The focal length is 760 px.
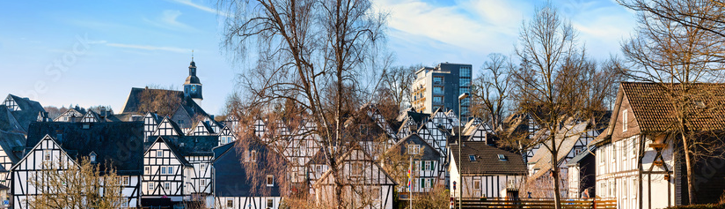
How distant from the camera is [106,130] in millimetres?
65173

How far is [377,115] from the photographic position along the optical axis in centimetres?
2933

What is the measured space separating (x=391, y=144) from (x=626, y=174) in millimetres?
29064

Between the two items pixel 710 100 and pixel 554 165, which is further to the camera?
pixel 554 165

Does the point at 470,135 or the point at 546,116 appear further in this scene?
the point at 470,135

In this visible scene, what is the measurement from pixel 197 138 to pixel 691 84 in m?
53.6

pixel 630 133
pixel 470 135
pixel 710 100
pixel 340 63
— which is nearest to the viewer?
pixel 710 100

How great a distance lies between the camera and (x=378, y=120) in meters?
28.1

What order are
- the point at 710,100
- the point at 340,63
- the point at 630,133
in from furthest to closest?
1. the point at 630,133
2. the point at 340,63
3. the point at 710,100

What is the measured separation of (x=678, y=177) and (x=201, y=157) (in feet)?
160

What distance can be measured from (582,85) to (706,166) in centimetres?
617

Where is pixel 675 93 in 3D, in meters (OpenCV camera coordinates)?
(11.69, -0.43, 28.17)

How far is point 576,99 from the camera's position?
32717 millimetres

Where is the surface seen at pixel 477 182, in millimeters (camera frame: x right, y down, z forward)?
(8846, 5966, 58536)

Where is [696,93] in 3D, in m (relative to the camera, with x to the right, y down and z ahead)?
(9.94, -0.31, 22.41)

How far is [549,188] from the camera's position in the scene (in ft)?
163

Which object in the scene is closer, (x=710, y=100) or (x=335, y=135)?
(x=710, y=100)

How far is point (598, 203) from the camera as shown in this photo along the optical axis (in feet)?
121

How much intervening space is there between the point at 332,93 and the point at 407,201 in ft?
63.3

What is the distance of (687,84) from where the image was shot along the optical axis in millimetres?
28306

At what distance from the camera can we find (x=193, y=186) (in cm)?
7093

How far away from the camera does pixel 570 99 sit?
32540mm

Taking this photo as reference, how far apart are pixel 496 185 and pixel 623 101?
2330cm
